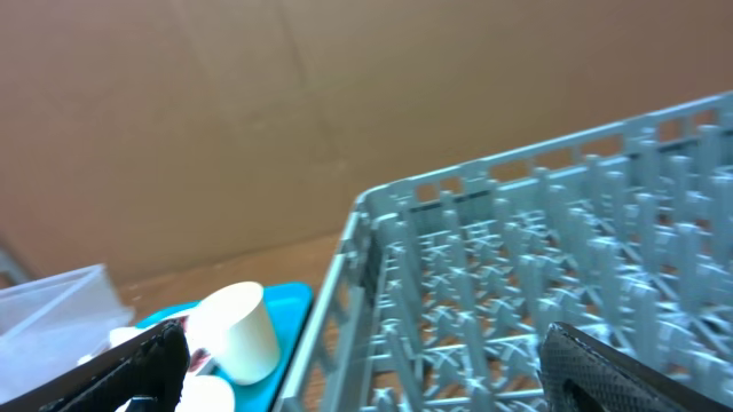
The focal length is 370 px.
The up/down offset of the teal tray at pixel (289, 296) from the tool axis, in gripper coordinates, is 25.6 cm down.
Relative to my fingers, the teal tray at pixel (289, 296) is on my left.
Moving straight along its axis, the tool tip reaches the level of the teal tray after 33.8 cm.
